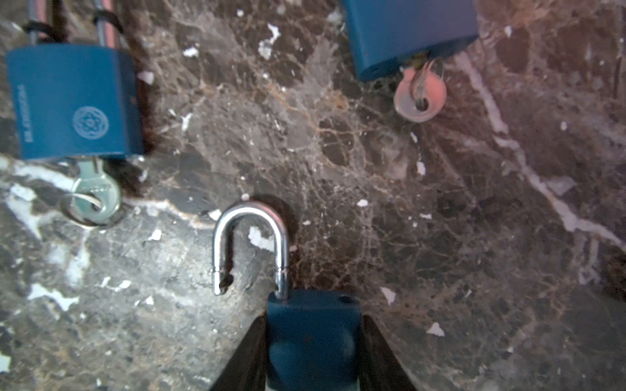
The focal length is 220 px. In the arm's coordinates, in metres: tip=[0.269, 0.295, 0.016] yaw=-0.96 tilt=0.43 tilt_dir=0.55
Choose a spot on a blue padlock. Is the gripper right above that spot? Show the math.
Blue padlock: at (313, 338)
Going straight down, the gripper lands at: (307, 328)
Error right in the picture ≈ 0.002 m
Error up in the picture ≈ 0.003 m
Picture right, in the arm's axes = (cos(yaw), sin(yaw)) = (cos(-0.96), sin(-0.96)) = (0.574, -0.819)
Picture up, in the arm's axes = (-sin(yaw), cos(yaw)) = (0.819, 0.574)
Move = error right × picture right + error up × picture up = 0.002 × (0.574, -0.819) + 0.003 × (0.819, 0.574) = (0.004, 0.000) m
Goal = tip + move = (0.269, 0.295) + (0.004, 0.000) = (0.273, 0.295) m
Length of the move = √(0.004² + 0.000²) = 0.004 m
Lined up (within 0.02 m)? 0.004 < 0.02, so yes
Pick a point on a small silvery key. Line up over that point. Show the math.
Small silvery key: at (96, 196)
Going straight down, the gripper lands at: (307, 328)
Error right in the picture ≈ -0.079 m
Error up in the picture ≈ 0.053 m
Picture right, in the arm's axes = (cos(yaw), sin(yaw)) = (cos(-0.96), sin(-0.96)) = (0.574, -0.819)
Picture up, in the arm's axes = (-sin(yaw), cos(yaw)) = (0.819, 0.574)
Move = error right × picture right + error up × picture up = -0.079 × (0.574, -0.819) + 0.053 × (0.819, 0.574) = (-0.002, 0.095) m
Goal = tip + move = (0.269, 0.295) + (-0.002, 0.095) = (0.267, 0.390) m
Length of the move = √((-0.002)² + 0.095²) = 0.095 m
Lined up already (within 0.02 m)? 0.095 ≥ 0.02, so no
